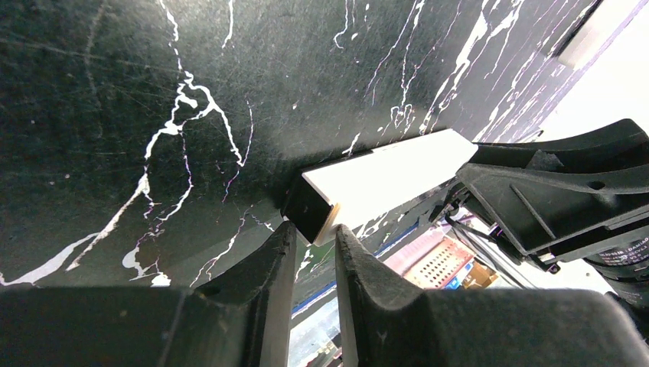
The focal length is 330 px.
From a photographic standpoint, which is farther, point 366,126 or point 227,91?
point 366,126

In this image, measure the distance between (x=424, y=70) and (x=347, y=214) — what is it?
3.03 inches

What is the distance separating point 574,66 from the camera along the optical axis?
310 mm

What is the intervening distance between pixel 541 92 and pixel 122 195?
463 millimetres

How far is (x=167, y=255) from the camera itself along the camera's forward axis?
120 mm

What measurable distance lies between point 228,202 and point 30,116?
67 mm

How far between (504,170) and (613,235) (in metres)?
0.080

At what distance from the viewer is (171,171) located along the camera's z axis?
0.094 meters

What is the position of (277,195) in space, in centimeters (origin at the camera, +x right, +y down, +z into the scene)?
(-1.8, 0.4, 14.3)

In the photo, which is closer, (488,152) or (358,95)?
(358,95)

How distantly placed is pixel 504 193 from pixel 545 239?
4.4 centimetres

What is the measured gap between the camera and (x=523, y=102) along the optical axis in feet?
1.196

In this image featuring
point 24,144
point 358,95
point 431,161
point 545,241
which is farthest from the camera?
point 545,241

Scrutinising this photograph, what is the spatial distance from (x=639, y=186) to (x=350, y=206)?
0.599 ft

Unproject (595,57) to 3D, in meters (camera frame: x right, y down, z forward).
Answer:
(0.416, -0.194, 0.490)

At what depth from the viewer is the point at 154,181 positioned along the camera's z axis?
0.092 m

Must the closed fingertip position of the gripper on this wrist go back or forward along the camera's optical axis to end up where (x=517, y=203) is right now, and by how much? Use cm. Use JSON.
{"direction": "forward", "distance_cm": 8.3}

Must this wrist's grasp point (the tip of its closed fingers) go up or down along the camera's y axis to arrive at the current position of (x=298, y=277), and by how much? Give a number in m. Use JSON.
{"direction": "down", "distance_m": 0.051}

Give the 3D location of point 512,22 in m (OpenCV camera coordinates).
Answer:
(0.110, -0.093, 0.186)

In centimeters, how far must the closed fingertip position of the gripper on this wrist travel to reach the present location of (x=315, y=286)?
17.3

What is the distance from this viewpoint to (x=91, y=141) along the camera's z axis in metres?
0.072

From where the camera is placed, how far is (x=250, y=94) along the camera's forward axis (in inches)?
3.69

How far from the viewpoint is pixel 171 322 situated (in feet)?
0.106

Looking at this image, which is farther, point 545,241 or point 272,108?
point 545,241

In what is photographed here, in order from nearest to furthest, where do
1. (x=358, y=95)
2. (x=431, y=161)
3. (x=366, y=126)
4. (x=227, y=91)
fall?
(x=227, y=91) < (x=358, y=95) < (x=366, y=126) < (x=431, y=161)

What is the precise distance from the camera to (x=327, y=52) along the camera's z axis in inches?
4.05

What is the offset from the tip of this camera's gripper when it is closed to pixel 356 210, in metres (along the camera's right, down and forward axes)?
(0.019, -0.007, -0.004)
